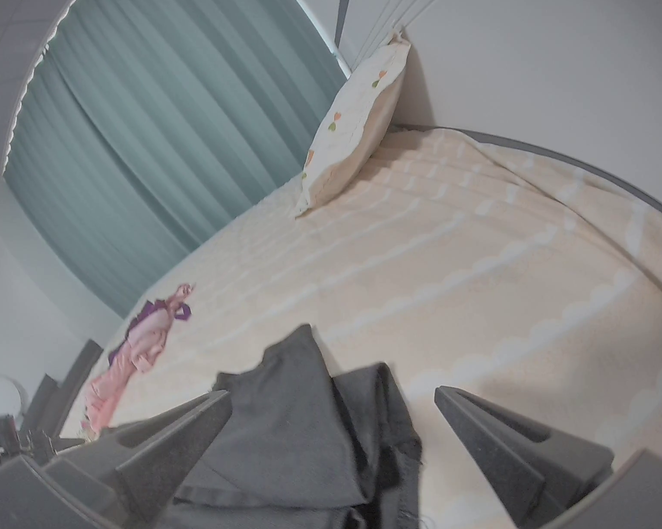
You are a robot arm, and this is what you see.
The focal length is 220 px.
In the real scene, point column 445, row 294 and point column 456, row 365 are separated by 2.5 inches, point to point.
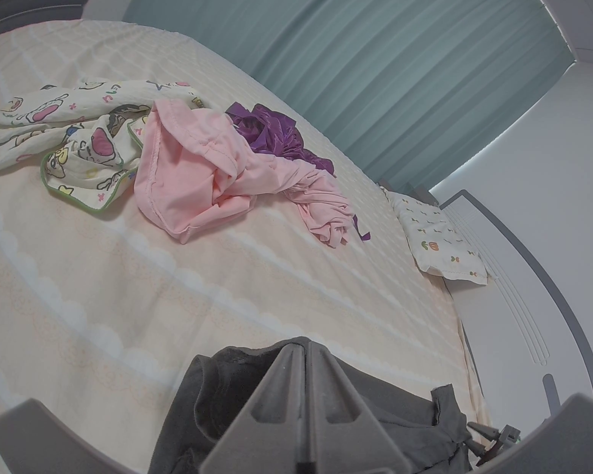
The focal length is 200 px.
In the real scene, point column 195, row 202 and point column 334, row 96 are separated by 55.2 inches, point to point.
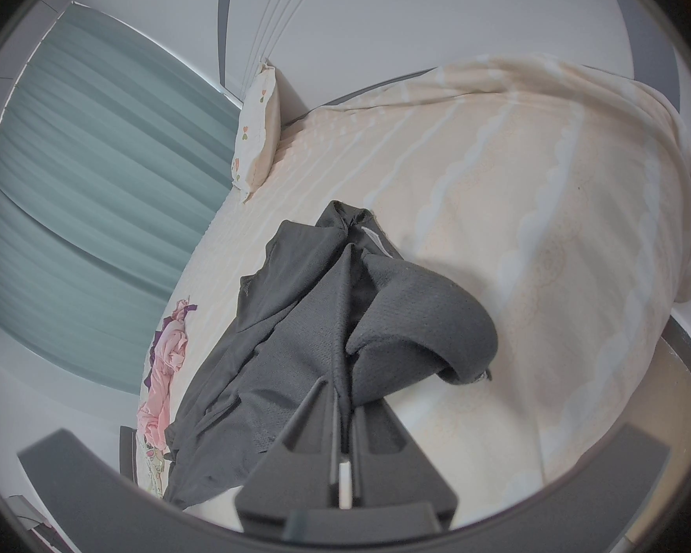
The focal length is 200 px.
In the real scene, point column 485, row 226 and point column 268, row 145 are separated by 25.1 inches, point to point.
